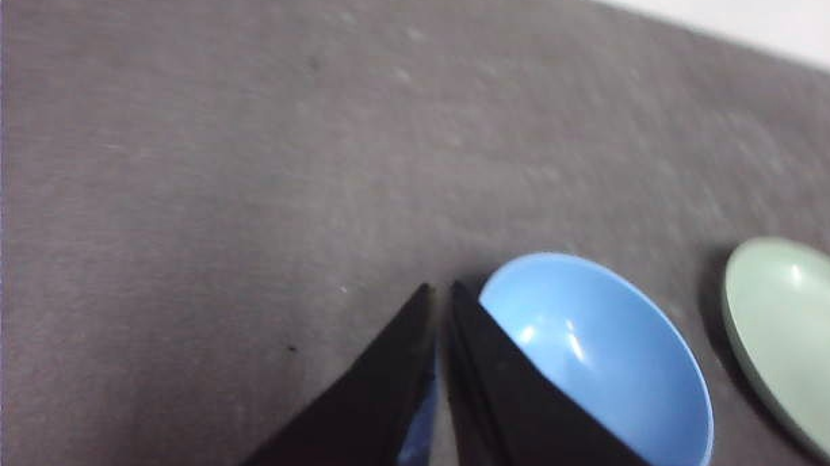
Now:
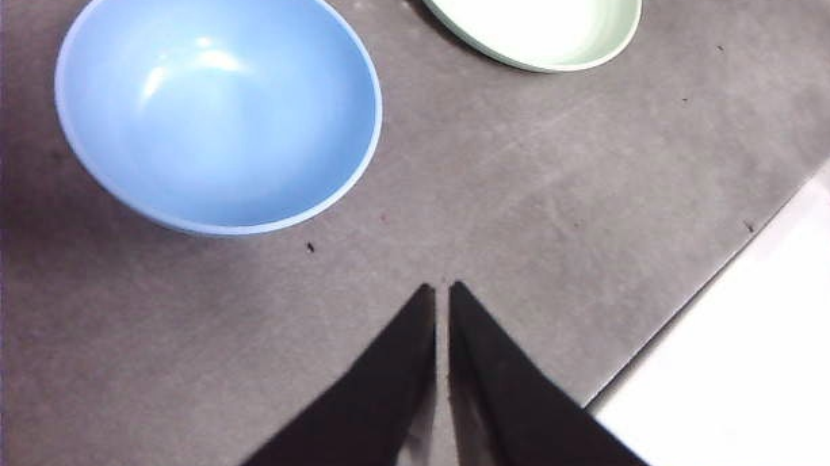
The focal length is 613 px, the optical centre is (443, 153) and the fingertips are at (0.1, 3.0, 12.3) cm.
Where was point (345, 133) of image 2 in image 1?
[670, 439]
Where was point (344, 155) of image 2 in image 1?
[673, 451]
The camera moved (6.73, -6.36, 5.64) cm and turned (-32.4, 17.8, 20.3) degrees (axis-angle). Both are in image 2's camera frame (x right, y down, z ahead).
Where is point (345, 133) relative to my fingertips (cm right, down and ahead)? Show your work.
In image 1: (670, 439)
Lens distortion: small
With the camera's turn undone = (670, 439) rotated by (32.4, -17.8, -20.3) degrees = (477, 20)
Disparity in x = 477 - 345 = 132 px
Pixels from centre = 477 - 443 = 34 px
Depth = (focal length * move right - pixels from centre * move ahead) / disparity = (613 * 6.73 - 34 * 5.64) / 132 = (4125.49 - 191.76) / 132 = 3933.73 / 132 = 29.8 cm
Right of the camera = (x - centre x) * depth / focal length = (345 - 443) * 29.8 / 613 = -4.8 cm
Down from the camera = (y - centre y) * depth / focal length = (133 - 153) * 29.8 / 613 = -1.0 cm
Offset = (right, down, depth) - fingertips = (-4.8, -1.0, 29.8) - (0.1, 3.0, 12.3) = (-4.9, -4.0, 17.5) cm
Between the fingers? no
